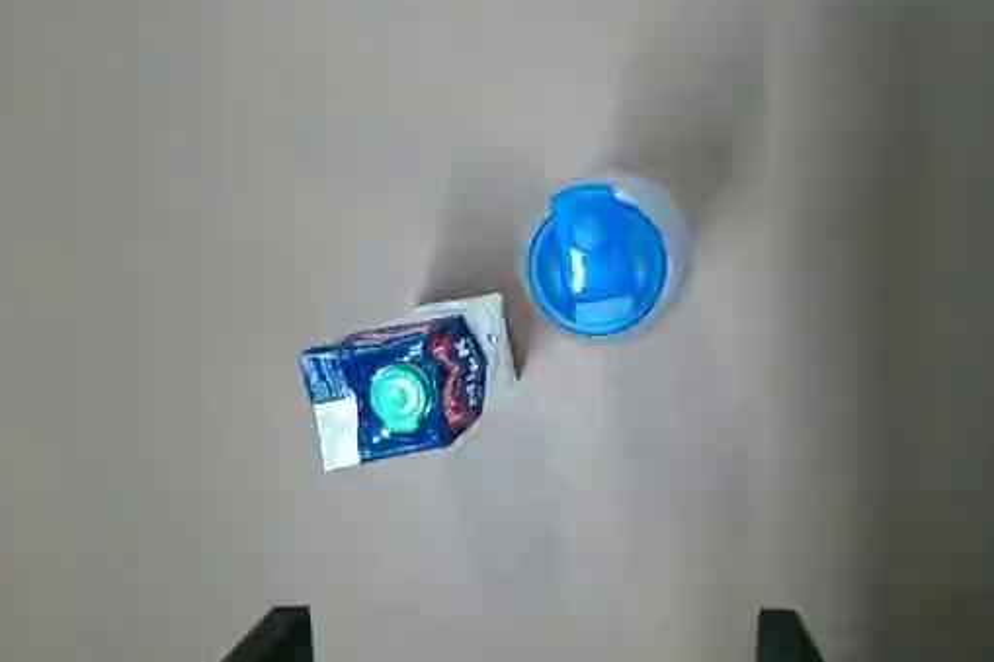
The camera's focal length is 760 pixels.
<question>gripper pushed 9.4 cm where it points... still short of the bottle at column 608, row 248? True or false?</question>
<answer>True.</answer>
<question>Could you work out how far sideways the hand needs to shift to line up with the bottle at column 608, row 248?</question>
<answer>1.8 cm to the right.</answer>
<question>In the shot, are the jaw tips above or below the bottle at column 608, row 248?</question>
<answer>Below.</answer>
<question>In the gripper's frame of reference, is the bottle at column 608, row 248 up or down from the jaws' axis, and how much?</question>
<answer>8.3 cm up.</answer>
